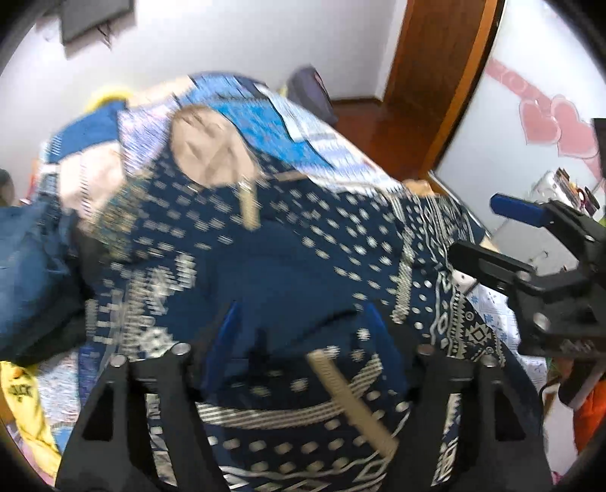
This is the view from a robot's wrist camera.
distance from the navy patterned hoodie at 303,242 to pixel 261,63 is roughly 139.9 centimeters
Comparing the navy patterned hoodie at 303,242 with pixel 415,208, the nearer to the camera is the navy patterned hoodie at 303,242.
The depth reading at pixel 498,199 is 13.8 centimeters.
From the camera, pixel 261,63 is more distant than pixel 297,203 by 78.5 centimeters.
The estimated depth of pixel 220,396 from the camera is 14.5 centimeters.
